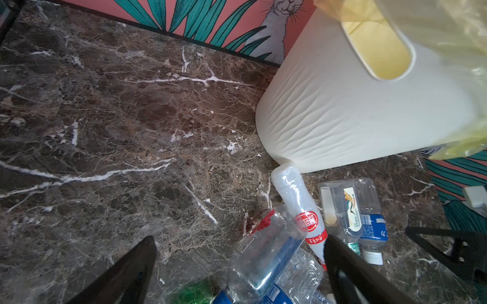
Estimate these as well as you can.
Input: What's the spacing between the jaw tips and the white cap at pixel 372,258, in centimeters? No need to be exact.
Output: about 40 cm
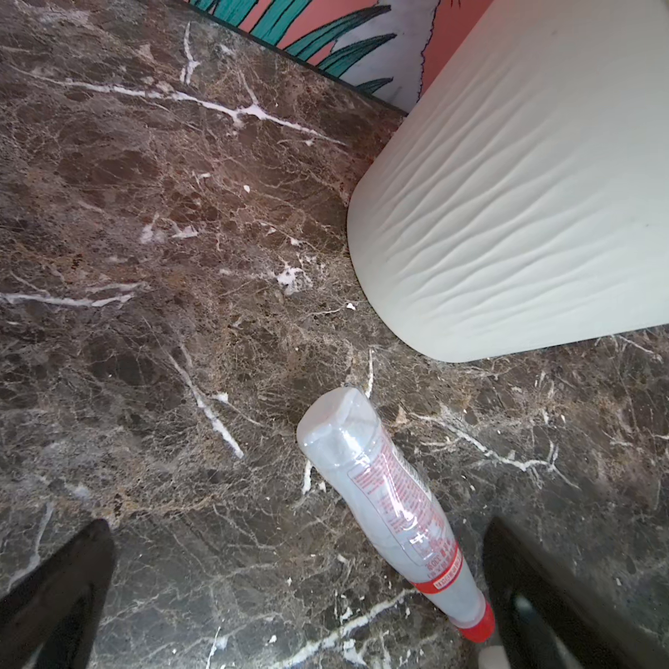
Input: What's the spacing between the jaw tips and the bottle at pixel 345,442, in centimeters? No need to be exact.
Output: about 15 cm
